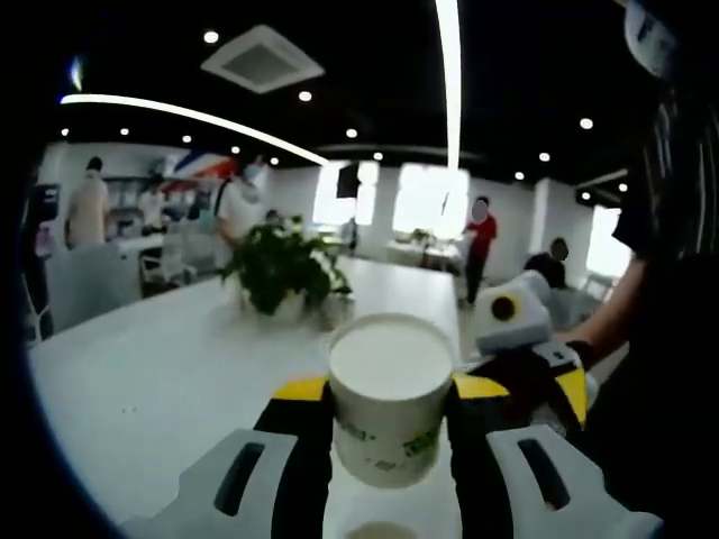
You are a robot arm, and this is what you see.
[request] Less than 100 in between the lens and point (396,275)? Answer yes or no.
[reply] yes
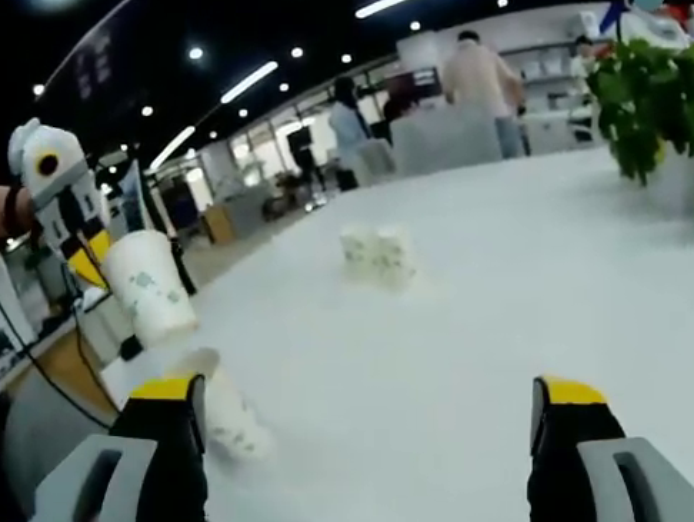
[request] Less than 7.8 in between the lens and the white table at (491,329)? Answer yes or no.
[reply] no
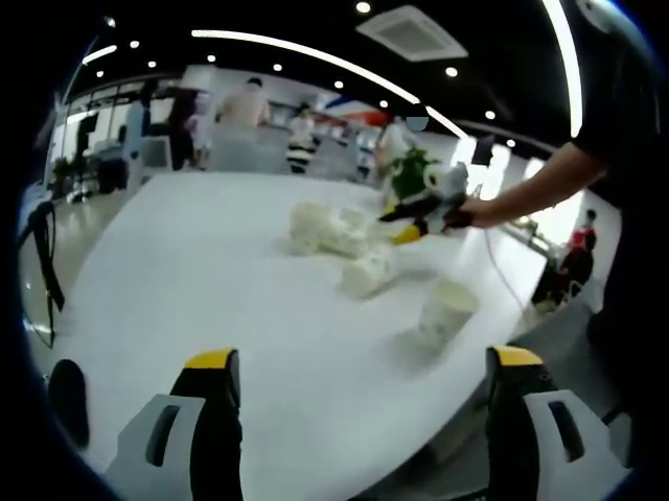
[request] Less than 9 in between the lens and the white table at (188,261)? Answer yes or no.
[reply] no
